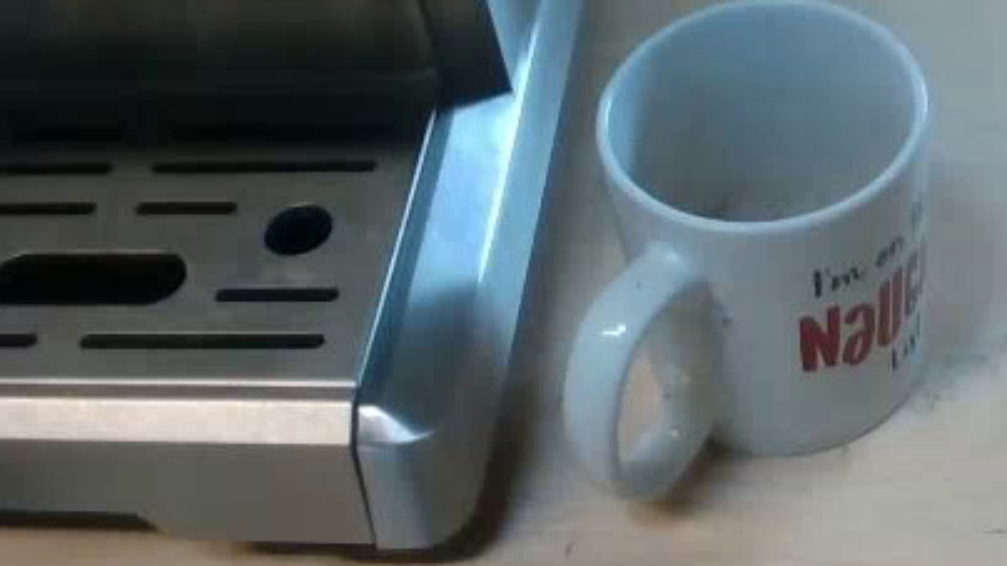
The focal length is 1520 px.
Say the white ceramic mug is blown leftward. Does it drift toward the middle or the edge of the image?
Answer:
The middle.
Which image direction, right or left, takes a centred tool away from the white ceramic mug?
Answer:
Left.
Of the right or left border of the picture, which does the espresso machine at [220, 46] sit nearer to?
Answer:
Left.
